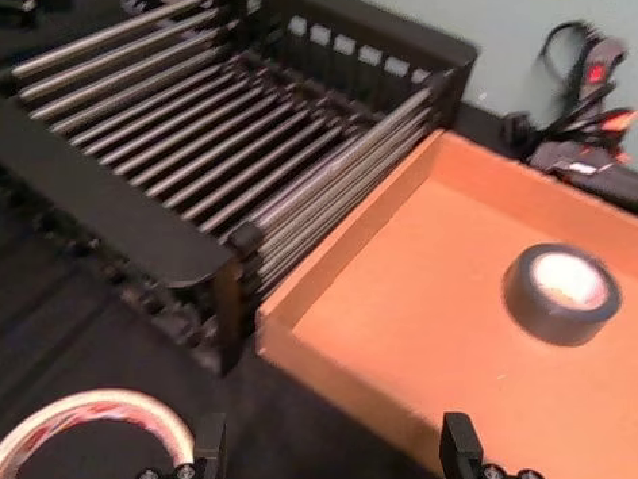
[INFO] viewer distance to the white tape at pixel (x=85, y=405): 0.25 m.
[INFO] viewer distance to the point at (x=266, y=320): 0.26 m.
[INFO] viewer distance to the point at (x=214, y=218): 0.34 m.
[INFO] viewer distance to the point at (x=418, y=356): 0.29 m.
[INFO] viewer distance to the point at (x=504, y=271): 0.34 m.
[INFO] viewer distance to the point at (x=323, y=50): 0.42 m.
